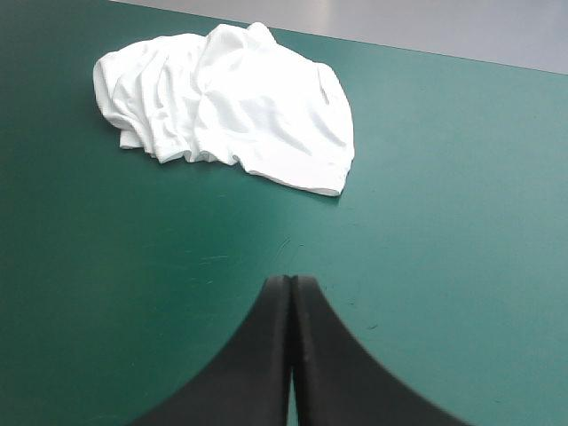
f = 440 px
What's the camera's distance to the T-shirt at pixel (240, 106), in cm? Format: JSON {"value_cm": 51.6}
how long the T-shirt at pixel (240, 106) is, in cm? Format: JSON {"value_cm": 31.3}
